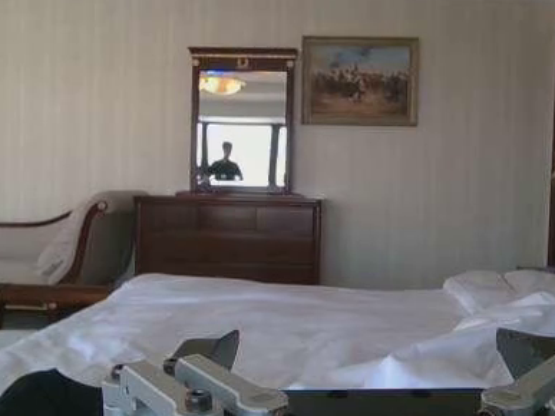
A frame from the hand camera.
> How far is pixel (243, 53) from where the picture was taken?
It's about 3.84 m away.
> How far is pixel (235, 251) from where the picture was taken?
It's about 3.49 m away.
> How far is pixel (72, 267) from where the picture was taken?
It's about 3.36 m away.
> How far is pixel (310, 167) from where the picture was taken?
It's about 3.91 m away.
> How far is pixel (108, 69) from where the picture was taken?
It's about 4.07 m away.
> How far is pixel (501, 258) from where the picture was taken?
It's about 3.76 m away.
